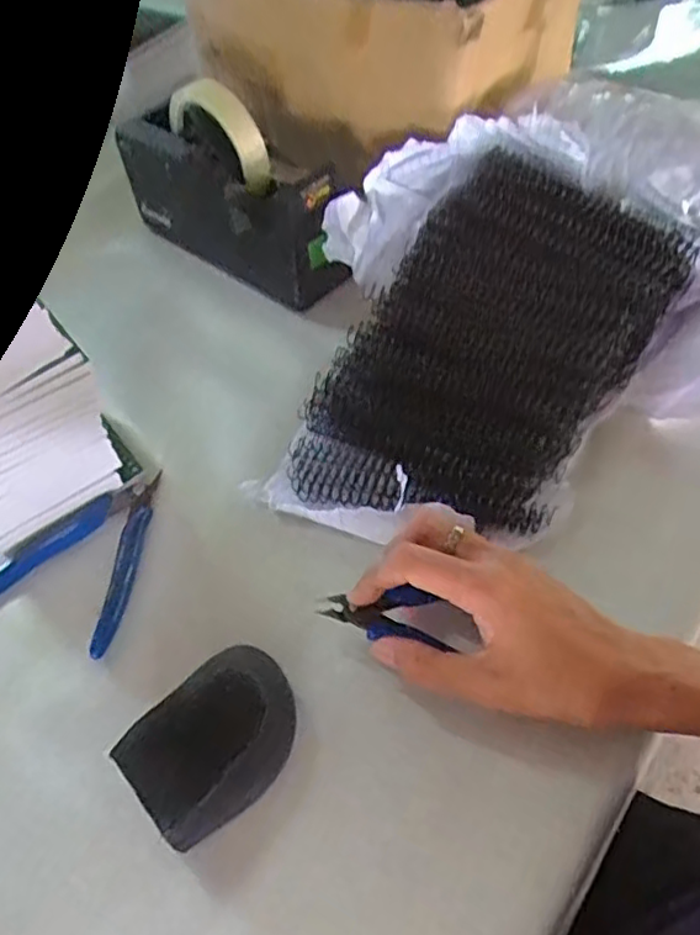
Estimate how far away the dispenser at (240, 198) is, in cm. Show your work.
Edge pixels: (131, 119), (332, 292)
Actual size ≈ 20.0 cm
Apparent size = √((332 - 131)² + (292 - 119)²) = 265 px
Focal length ≈ 730 px
Depth = focal length · actual size / apparent size = 730 · 20.0 / 265 = 55.1 cm
